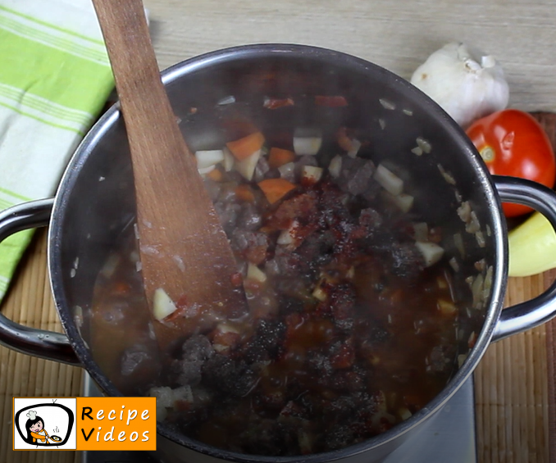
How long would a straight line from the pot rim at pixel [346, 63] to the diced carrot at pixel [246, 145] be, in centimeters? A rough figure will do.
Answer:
around 11 cm
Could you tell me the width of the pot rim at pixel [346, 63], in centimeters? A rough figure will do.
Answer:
around 23 cm
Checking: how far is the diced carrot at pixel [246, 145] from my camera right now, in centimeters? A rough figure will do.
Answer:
around 58 cm
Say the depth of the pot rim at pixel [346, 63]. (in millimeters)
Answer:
around 486 mm
